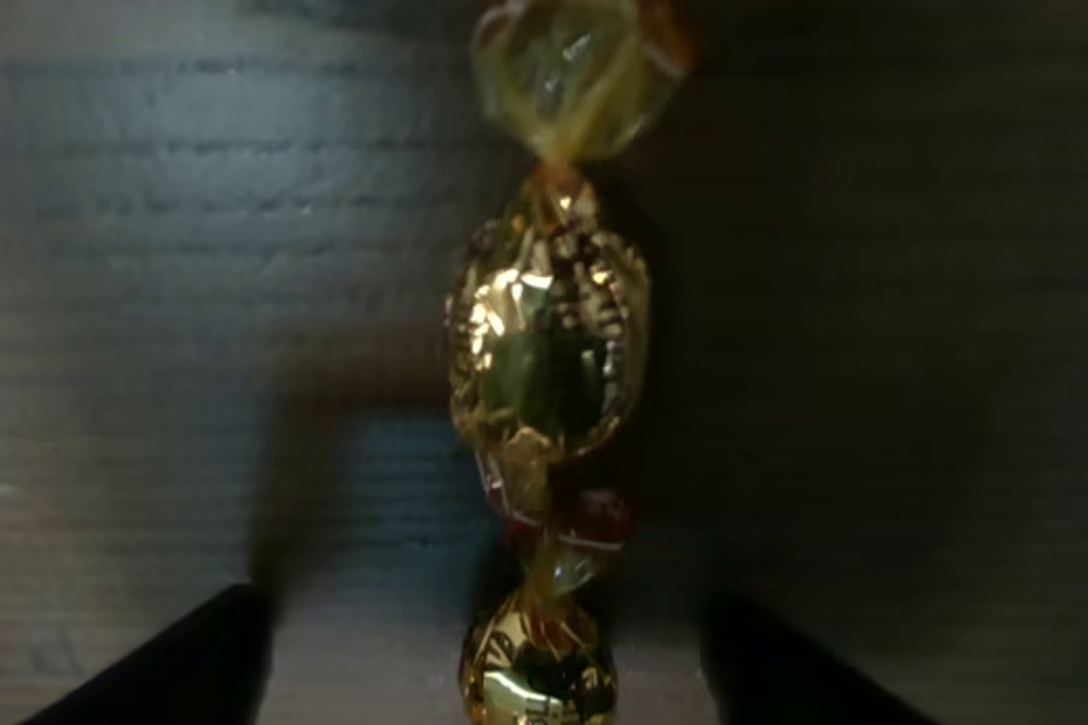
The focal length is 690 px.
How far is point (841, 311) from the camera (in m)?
0.08
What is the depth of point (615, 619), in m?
0.10
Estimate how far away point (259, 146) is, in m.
0.07
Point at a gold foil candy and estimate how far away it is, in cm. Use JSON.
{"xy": [580, 61], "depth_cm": 6.3}
